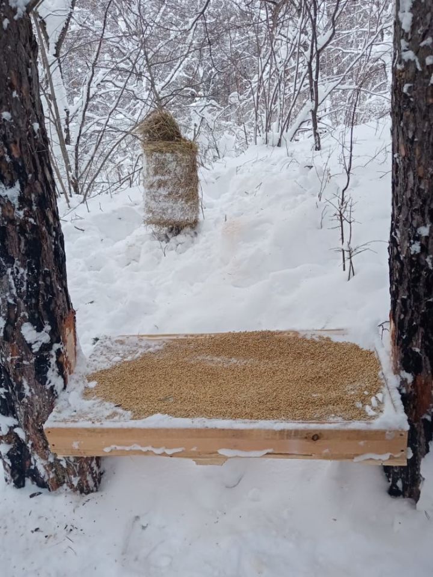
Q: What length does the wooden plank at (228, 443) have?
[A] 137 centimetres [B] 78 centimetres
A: [A] 137 centimetres
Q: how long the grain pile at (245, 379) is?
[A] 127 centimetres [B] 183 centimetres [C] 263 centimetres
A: [A] 127 centimetres
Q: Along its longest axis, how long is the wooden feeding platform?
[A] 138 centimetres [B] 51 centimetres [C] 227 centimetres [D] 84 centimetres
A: [A] 138 centimetres
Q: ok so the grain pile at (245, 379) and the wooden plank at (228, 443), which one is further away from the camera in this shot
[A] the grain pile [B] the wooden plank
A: [A] the grain pile
